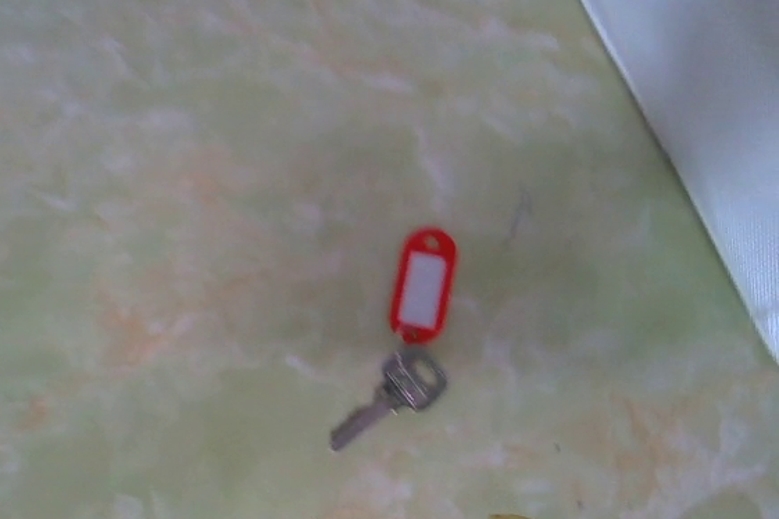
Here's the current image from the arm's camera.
(1) For a 0.01 m opening, is the red-tagged key at (x=428, y=260) narrow enough?
Solution: No
(2) Tell me the actual length of the red-tagged key at (x=428, y=260). Give it in meters. Number only.
Solution: 0.049
